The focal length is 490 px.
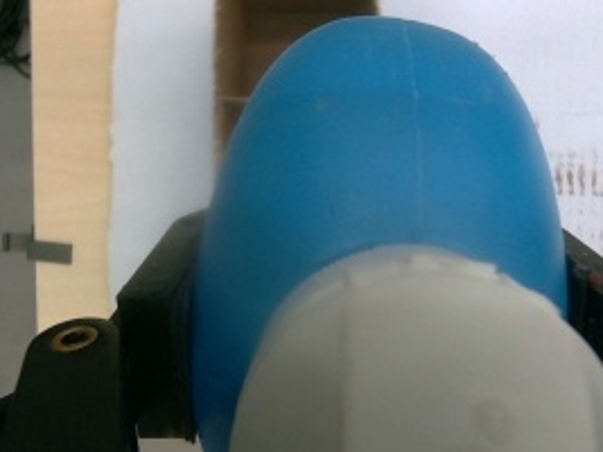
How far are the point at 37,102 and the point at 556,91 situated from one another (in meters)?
0.503

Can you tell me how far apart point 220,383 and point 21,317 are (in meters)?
1.311

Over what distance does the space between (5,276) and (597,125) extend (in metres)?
1.245

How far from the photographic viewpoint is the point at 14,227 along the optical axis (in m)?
1.166

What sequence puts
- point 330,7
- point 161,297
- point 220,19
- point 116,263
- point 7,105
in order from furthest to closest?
1. point 7,105
2. point 116,263
3. point 330,7
4. point 220,19
5. point 161,297

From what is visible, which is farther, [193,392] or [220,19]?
[220,19]

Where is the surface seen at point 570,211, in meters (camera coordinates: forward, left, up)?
(0.468, -0.261, 0.014)

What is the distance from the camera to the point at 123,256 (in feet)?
1.603

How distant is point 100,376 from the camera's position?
0.063 meters

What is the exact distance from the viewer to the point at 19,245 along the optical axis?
1.711 ft

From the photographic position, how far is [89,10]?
0.467m

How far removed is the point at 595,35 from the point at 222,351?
1.677 ft

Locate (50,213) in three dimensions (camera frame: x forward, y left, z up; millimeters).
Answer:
(497, 252, 13)

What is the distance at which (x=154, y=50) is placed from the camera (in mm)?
462

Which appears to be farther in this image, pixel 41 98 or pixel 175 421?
pixel 41 98

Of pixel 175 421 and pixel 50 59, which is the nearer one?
pixel 175 421

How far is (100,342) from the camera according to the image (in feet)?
0.230

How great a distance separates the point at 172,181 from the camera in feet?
1.563

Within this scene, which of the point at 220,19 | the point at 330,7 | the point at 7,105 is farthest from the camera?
the point at 7,105

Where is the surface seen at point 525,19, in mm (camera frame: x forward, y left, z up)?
(446, -209, 194)

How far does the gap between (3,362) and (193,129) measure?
3.446 ft

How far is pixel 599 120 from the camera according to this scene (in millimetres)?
457

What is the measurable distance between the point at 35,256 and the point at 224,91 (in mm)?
313
